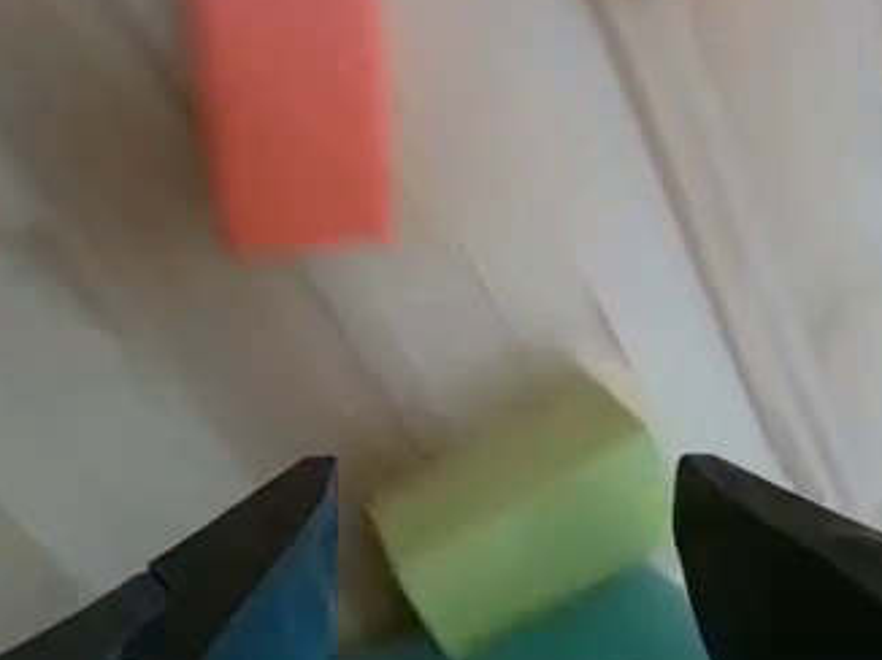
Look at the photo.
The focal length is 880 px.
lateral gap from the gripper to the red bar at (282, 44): 3.4 centimeters to the left
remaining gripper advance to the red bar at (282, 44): 4.7 centimeters
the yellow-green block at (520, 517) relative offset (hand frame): 0.7 centimeters to the right, 4.1 centimeters down and 6.0 centimeters forward
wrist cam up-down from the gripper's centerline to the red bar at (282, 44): 5.2 centimeters up
